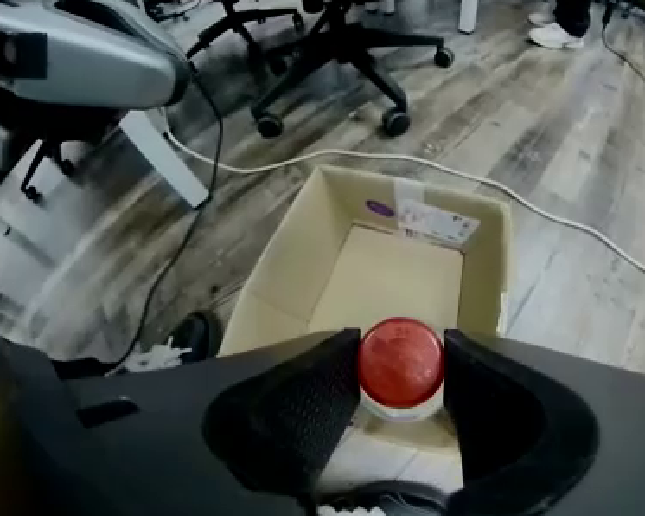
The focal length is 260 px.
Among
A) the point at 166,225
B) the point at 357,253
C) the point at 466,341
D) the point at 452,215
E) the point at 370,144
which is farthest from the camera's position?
the point at 166,225

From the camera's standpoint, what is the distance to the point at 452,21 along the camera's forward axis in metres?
0.79

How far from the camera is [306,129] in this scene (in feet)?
2.21

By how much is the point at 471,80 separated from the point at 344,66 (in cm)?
44.9

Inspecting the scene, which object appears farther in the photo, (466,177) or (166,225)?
(166,225)

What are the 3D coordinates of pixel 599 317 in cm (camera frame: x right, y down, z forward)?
(44.2, 13.2, 28.5)

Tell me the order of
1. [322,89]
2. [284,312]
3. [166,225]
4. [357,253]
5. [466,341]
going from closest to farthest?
[466,341]
[284,312]
[357,253]
[166,225]
[322,89]

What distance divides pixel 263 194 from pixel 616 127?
3.250ft

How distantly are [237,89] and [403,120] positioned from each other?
27.83 inches

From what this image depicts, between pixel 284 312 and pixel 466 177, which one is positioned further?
pixel 466 177

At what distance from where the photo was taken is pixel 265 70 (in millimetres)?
913

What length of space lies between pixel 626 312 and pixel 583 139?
17.99 inches

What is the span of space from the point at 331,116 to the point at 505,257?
60.5cm

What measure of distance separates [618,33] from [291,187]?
195.2 cm

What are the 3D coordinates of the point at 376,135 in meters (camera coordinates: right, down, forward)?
(0.121, -0.299, 0.590)

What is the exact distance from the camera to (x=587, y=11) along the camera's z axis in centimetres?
37.4

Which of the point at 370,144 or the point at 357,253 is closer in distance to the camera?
the point at 357,253

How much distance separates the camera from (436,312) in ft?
1.26

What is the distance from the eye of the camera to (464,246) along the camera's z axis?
1.256 ft

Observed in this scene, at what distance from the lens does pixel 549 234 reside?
0.36 meters

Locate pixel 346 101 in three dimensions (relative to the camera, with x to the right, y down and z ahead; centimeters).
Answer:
(4.9, -45.1, 68.0)

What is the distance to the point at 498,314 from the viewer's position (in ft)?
0.76

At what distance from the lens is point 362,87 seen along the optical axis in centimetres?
69.4
